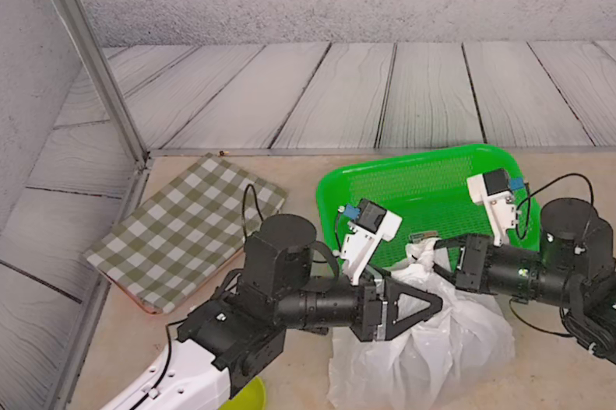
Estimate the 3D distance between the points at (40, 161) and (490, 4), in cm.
78.2
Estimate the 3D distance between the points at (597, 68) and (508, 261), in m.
0.637
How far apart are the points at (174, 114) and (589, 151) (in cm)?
87.0
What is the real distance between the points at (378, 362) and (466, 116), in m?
0.639
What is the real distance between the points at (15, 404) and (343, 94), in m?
0.750
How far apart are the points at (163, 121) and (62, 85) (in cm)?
23.0
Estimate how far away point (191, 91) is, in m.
1.163
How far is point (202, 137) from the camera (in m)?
1.254
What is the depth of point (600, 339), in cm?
56.8
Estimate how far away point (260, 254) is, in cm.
55.8
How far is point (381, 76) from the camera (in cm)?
113.6
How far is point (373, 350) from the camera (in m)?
0.723
